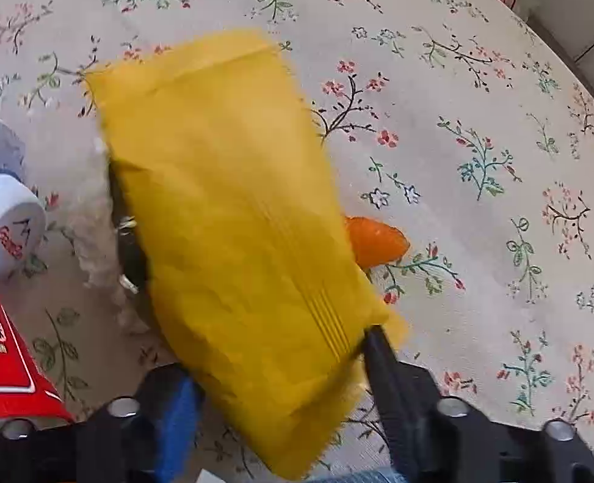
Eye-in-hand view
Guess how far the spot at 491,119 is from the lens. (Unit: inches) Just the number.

7.7

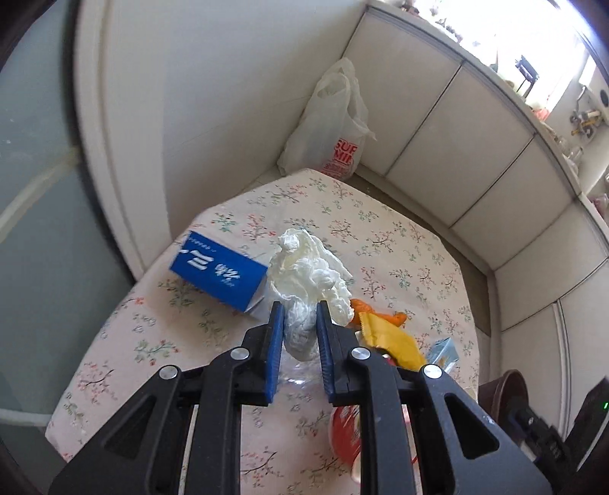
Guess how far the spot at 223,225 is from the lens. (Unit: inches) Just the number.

13.4

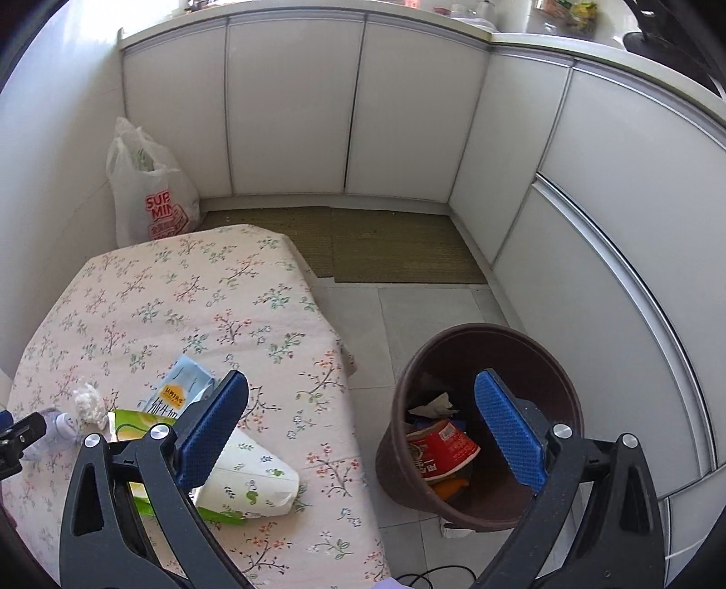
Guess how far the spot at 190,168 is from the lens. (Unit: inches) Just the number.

30.5

